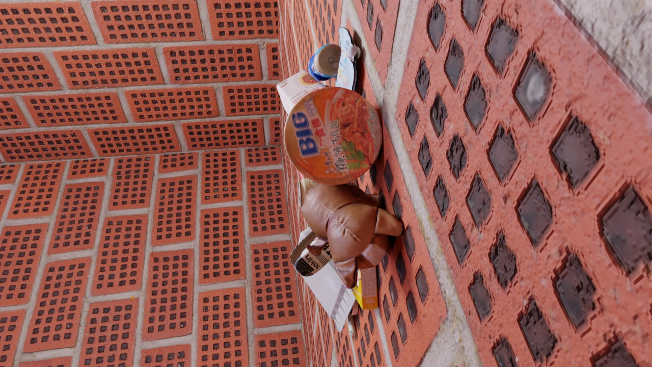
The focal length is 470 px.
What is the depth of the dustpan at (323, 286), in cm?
112.6
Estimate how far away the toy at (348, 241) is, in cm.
72.6
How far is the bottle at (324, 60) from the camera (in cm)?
102.0
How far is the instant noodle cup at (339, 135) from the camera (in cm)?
76.6
